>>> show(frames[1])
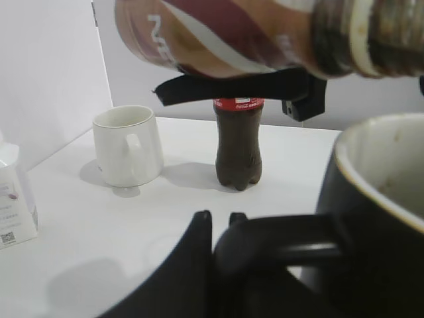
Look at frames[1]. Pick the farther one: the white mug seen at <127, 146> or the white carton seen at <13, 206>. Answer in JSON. {"result": "white mug"}
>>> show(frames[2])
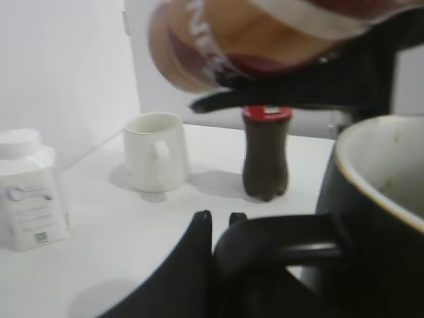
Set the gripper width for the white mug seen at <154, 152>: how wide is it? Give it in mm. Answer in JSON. {"result_mm": 84}
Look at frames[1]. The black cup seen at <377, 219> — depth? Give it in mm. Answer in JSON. {"result_mm": 65}
